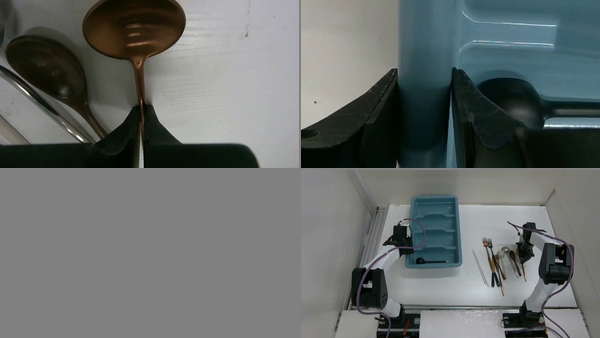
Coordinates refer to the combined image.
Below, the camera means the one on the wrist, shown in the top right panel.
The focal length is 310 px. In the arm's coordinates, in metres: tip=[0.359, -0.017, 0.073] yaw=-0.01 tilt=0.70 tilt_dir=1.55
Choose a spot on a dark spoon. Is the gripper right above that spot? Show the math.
Dark spoon: pixel (514, 99)
Where the gripper would land: (425, 75)
Gap right in the picture ≈ 0.054 m
Gap up in the picture ≈ -0.028 m
Picture right, in the arm's axes = (cos(yaw), sin(yaw)) = (cos(-0.01), sin(-0.01)) = (1.000, -0.010)
Picture up, in the arm's axes = (-sin(yaw), cos(yaw)) = (0.010, 1.000)
Move = gap right · picture right + gap up · picture up = 0.054 · (1.000, -0.010) + (-0.028) · (0.010, 1.000) = (0.054, -0.029) m
Goal = tip + move = (0.359, -0.017) + (0.054, -0.029) = (0.413, -0.046) m
Length of the move = √(0.054² + (-0.029)²) = 0.061 m
Lined up (within 0.02 m)? 0.061 ≥ 0.02, so no
